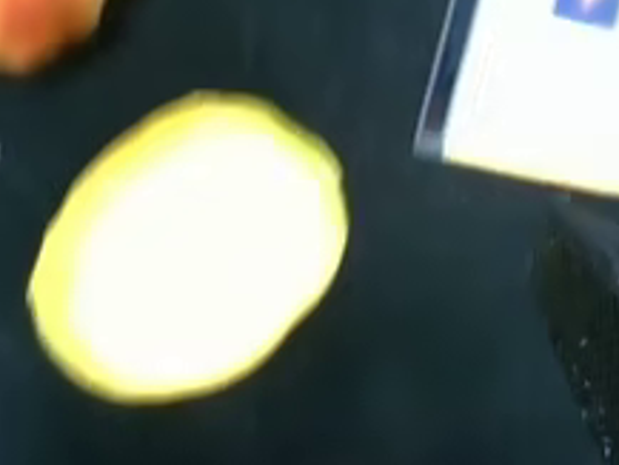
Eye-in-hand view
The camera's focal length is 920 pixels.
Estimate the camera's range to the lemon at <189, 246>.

20.1 cm

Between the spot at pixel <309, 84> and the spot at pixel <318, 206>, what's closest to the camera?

the spot at pixel <318, 206>

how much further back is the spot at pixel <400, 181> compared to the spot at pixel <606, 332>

16.5 cm

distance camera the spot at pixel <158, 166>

20.2 cm

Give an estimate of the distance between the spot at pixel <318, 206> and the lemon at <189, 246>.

3.2 cm

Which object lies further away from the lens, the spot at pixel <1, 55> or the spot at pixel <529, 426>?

the spot at pixel <529, 426>

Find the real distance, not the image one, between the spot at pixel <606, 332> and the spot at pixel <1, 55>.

15.3 cm

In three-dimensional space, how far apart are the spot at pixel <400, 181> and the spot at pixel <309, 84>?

4.0 cm

